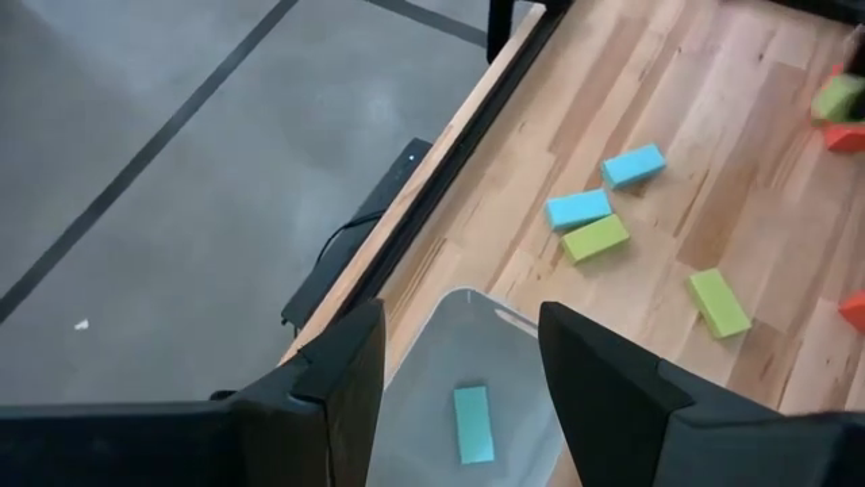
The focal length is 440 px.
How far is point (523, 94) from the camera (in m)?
0.52
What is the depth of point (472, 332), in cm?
42.1
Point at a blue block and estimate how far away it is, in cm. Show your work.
Location: (575, 210)
Edges: (549, 216), (608, 203)
Span in pixels = √((608 - 549)² + (216 - 203)²) = 60 px
True span ≈ 6.2 cm
Distance = focal length · true span / span in pixels = 440 · 6.2 / 60 = 45.5 cm
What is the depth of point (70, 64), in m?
1.83
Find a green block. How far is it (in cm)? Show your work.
Location: (727, 322)
Edges: (703, 271), (733, 333)
Span in pixels = √((733 - 703)² + (333 - 271)²) = 69 px
True span ≈ 6.1 cm
Distance = focal length · true span / span in pixels = 440 · 6.1 / 69 = 38.9 cm
